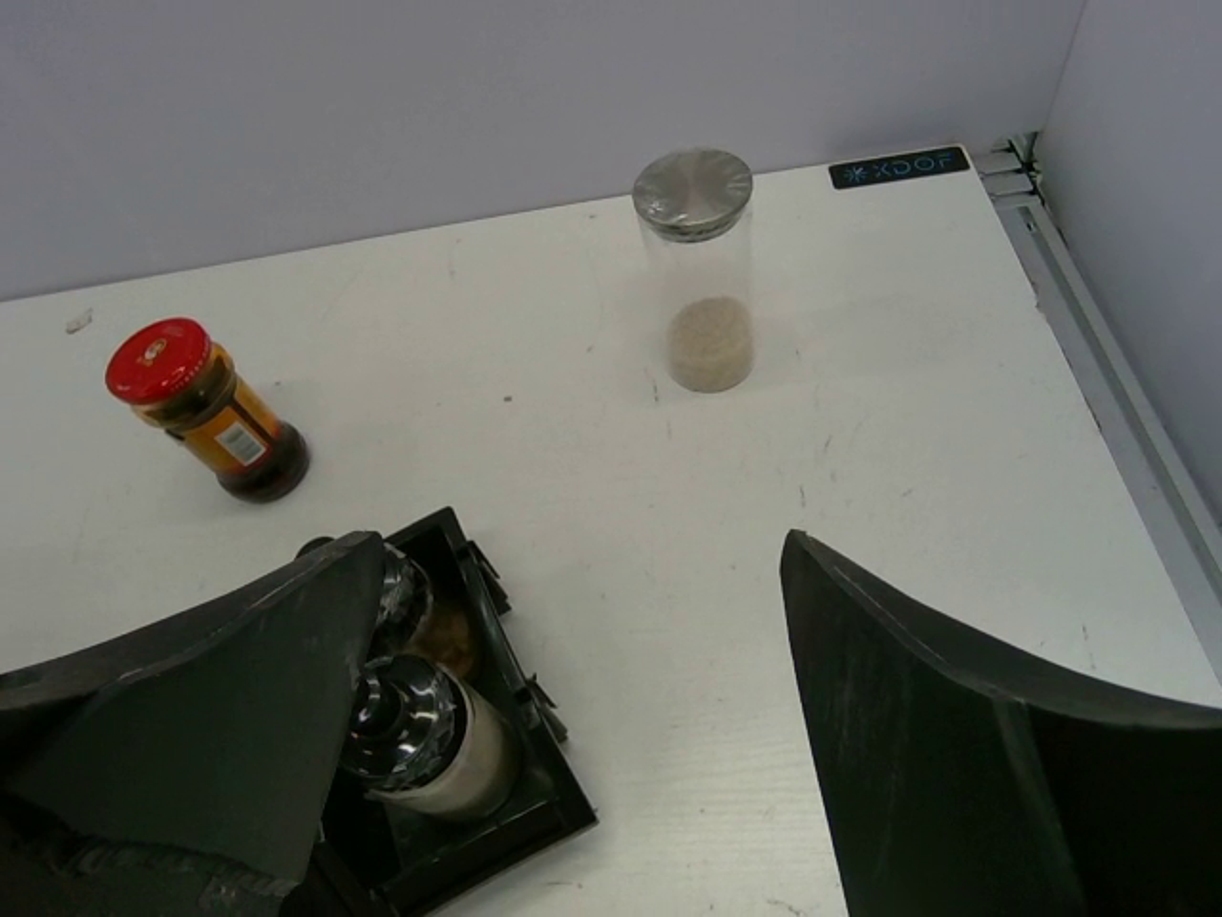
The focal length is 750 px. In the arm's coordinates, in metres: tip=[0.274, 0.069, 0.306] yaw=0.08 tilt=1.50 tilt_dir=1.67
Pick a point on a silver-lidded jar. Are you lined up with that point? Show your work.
Silver-lidded jar: at (694, 191)
Where the gripper would land, going straight down: (710, 821)
Offset right in the image ~ 0.025 m, ignoring height (the point only appears left of the landing spot because of the viewpoint)
Offset up in the image ~ 0.297 m
Image right, in the arm's axes = (cos(yaw), sin(yaw)) = (cos(0.08), sin(0.08)) = (0.997, 0.080)
Image up, in the arm's axes = (-sin(yaw), cos(yaw)) = (-0.080, 0.997)
Move = offset right * image right + offset up * image up = 0.025 * (0.997, 0.080) + 0.297 * (-0.080, 0.997) = (0.001, 0.298) m
Goal = tip + move = (0.274, 0.069) + (0.001, 0.298) = (0.275, 0.367) m
Length of the move = sqrt(0.001**2 + 0.298**2) = 0.298 m
Lined up (within 0.02 m)? 0.298 >= 0.02, so no
